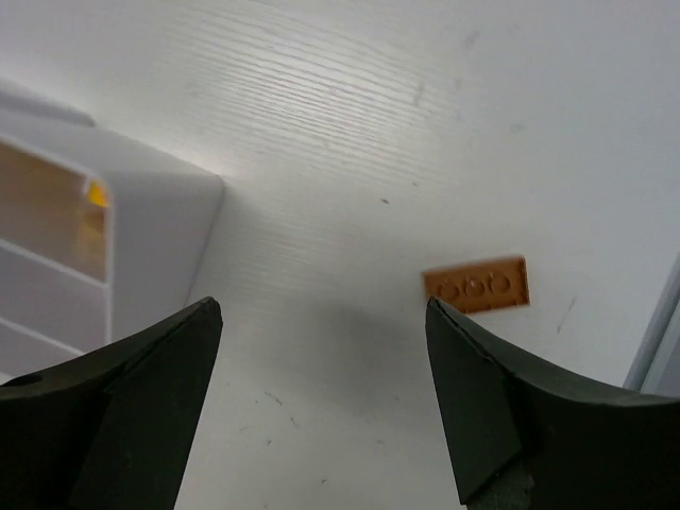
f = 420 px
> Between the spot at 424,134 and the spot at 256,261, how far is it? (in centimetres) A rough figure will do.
~14 centimetres
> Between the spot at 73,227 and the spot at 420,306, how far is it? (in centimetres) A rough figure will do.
~21 centimetres
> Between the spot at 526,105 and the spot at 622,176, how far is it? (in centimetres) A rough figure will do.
~7 centimetres
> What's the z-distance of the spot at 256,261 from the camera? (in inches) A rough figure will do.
~11 inches
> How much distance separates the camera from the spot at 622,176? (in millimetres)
~254 millimetres
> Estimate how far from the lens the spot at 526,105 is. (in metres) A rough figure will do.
~0.25 metres
